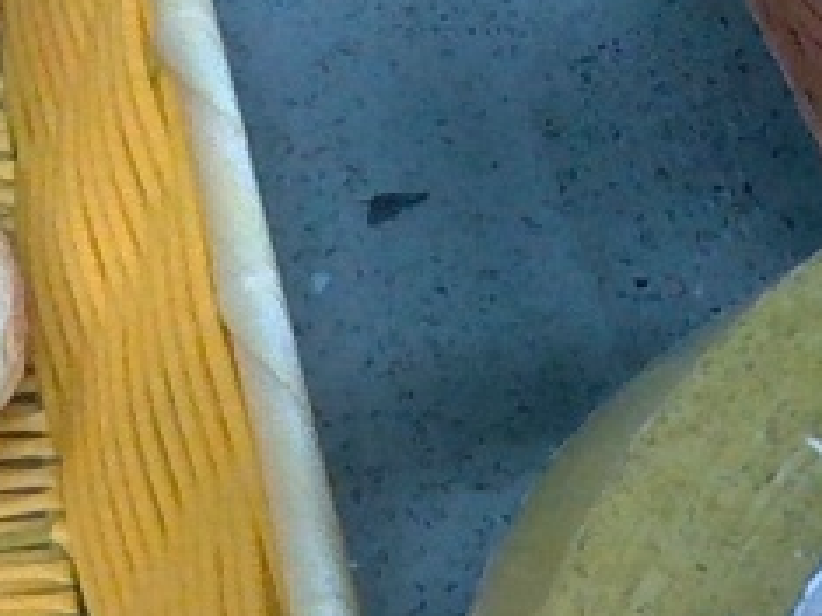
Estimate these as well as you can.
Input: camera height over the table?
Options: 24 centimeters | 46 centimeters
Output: 24 centimeters
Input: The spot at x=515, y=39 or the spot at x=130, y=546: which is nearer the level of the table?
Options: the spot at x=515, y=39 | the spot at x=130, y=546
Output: the spot at x=515, y=39
